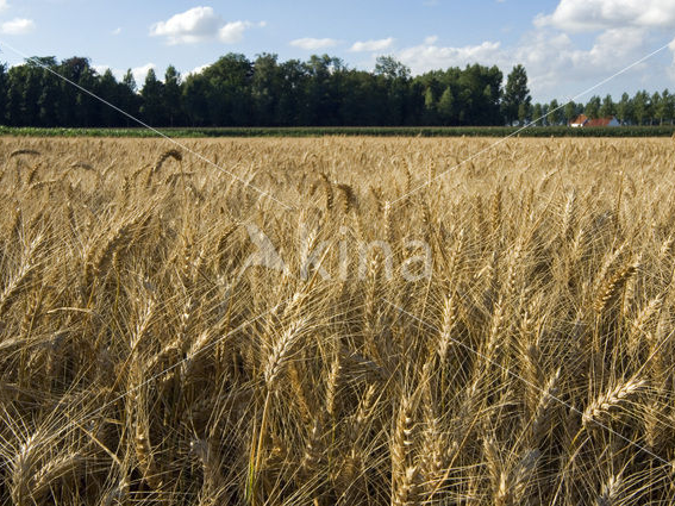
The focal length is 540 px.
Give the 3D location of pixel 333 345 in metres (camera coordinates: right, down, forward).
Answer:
(-0.01, 0.24, 1.42)

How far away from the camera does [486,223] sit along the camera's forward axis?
256cm

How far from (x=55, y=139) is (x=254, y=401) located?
37.3 ft

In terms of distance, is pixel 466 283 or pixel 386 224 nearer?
pixel 466 283

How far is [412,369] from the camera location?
5.22ft

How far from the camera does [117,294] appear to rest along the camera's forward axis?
1.80 m

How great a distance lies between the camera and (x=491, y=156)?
635 centimetres

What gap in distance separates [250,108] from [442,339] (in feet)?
254

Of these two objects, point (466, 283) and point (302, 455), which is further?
point (466, 283)

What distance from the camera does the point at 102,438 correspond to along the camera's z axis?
4.26ft

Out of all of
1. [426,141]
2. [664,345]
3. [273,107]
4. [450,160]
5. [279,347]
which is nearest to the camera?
[279,347]

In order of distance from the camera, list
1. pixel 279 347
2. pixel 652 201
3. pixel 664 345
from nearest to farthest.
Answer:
pixel 279 347 → pixel 664 345 → pixel 652 201

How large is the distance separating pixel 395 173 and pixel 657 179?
2.05 meters

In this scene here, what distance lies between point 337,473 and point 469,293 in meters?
0.82

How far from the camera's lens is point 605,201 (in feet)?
10.3

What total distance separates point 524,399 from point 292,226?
4.28ft

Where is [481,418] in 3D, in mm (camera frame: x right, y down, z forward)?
(345, 396, 1289)

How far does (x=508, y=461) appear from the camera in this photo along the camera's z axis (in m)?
1.06

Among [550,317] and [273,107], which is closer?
[550,317]

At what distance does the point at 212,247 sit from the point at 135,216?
319 mm

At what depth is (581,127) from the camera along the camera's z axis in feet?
168

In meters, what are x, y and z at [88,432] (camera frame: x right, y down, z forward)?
(-0.56, 0.41, 1.22)

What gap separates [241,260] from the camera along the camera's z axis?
2169 mm
